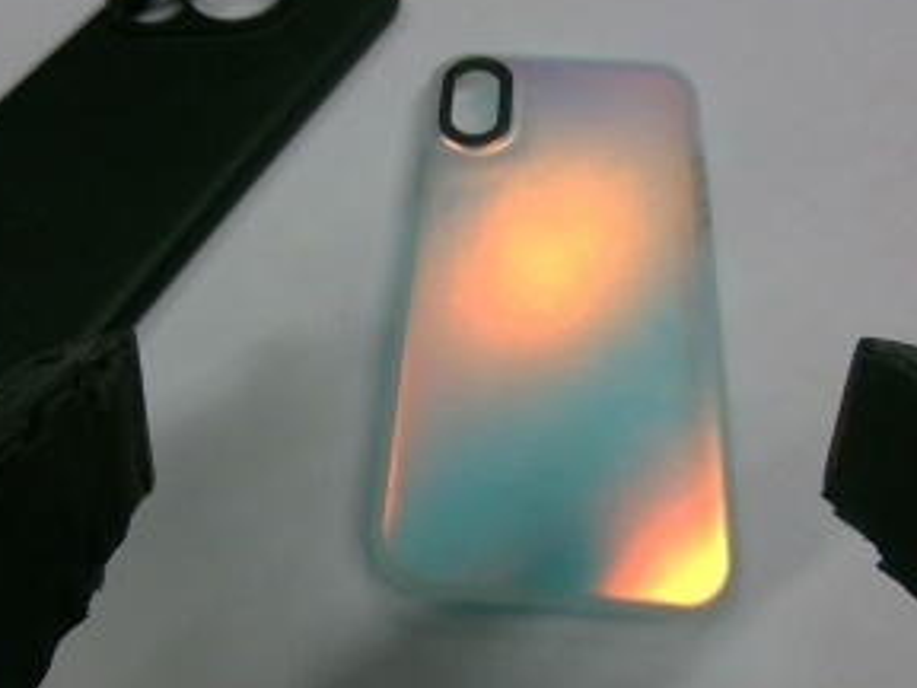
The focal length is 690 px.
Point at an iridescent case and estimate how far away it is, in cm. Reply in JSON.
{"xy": [552, 501], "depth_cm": 15.2}
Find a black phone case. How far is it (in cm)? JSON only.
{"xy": [23, 250], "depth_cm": 17.2}
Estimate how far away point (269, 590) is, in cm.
14.5
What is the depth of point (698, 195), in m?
0.19
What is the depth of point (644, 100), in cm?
20.1
